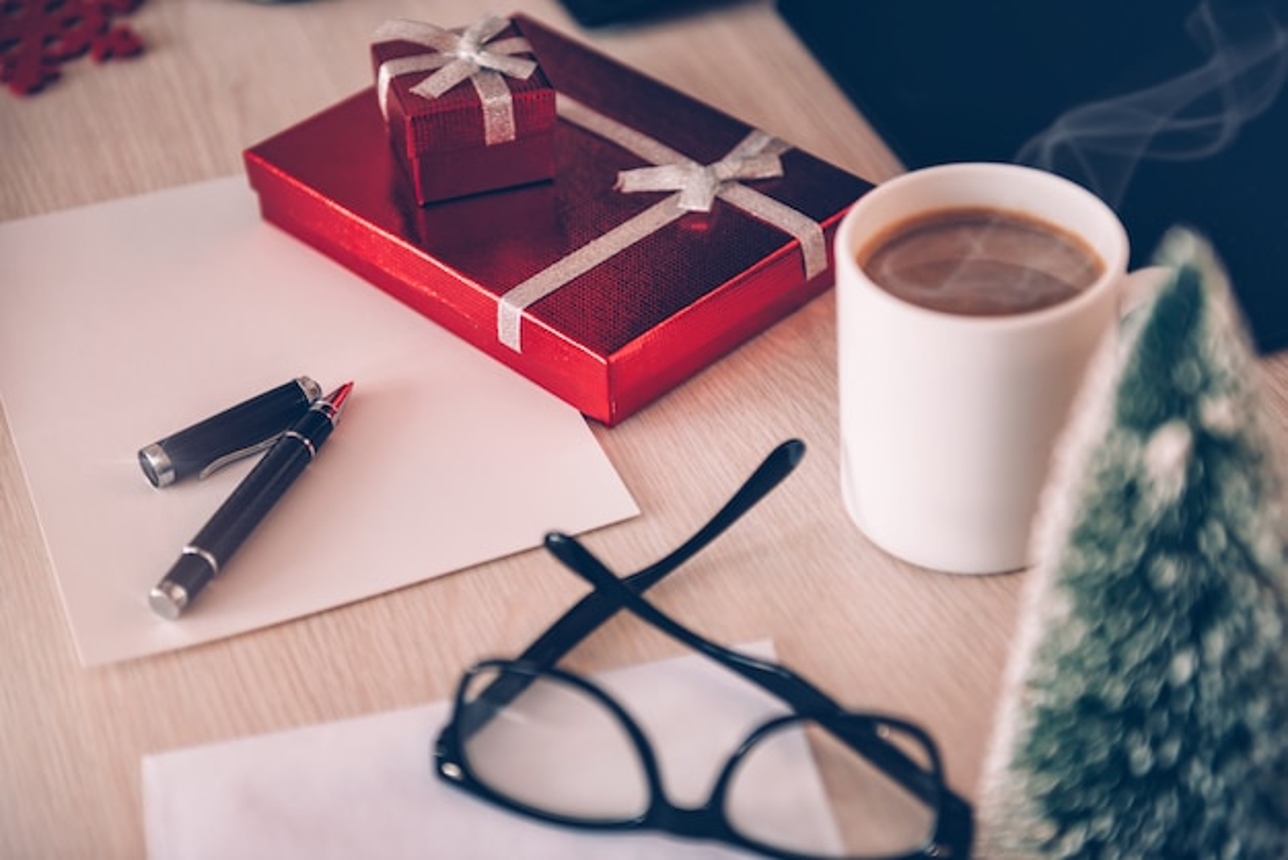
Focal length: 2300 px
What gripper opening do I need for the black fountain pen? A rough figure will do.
Maybe 11 mm.
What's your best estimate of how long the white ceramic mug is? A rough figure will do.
107 mm end to end.
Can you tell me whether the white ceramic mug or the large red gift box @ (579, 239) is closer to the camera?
The closer one is the white ceramic mug.
